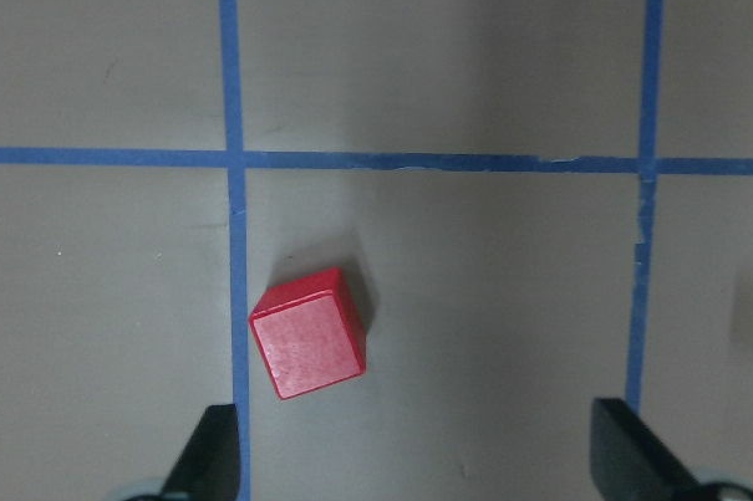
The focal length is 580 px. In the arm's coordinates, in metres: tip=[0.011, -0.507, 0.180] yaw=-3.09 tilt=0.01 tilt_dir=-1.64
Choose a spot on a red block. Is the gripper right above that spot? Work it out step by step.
Red block: at (308, 332)
Going straight down, the gripper lands at: (388, 272)
Error right in the picture ≈ -0.043 m
Error up in the picture ≈ -0.020 m
Picture right, in the arm's axes = (cos(yaw), sin(yaw)) = (cos(-3.09), sin(-3.09)) = (-0.999, -0.052)
Picture up, in the arm's axes = (-sin(yaw), cos(yaw)) = (0.052, -0.999)
Move = error right · picture right + error up · picture up = -0.043 · (-0.999, -0.052) + (-0.020) · (0.052, -0.999) = (0.042, 0.022) m
New position = tip + move = (0.011, -0.507) + (0.042, 0.022) = (0.053, -0.485) m
Distance to move = √(0.042² + 0.022²) = 0.047 m
Lined up (within 0.02 m)? 0.047 ≥ 0.02, so no
